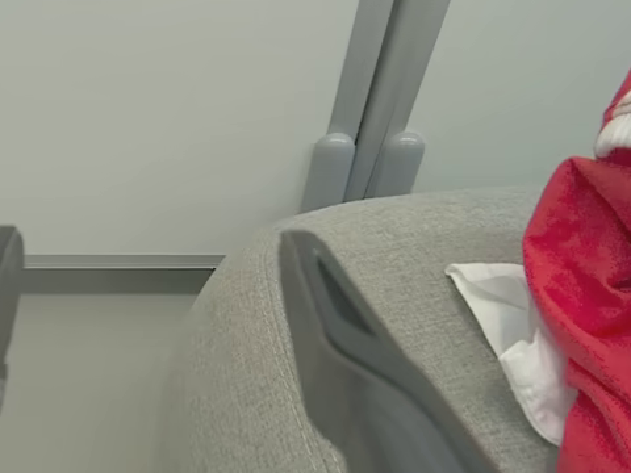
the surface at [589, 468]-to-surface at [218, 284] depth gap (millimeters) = 134
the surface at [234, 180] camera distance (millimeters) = 640
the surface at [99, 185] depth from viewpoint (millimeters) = 601
